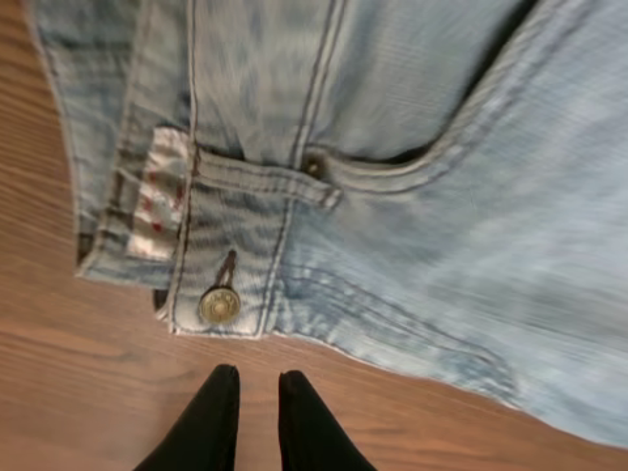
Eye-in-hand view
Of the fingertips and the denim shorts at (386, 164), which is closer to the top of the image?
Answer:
The denim shorts at (386, 164)
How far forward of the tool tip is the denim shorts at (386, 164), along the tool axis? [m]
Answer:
0.102 m
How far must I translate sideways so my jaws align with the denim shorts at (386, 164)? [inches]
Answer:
Right: 2.1 in
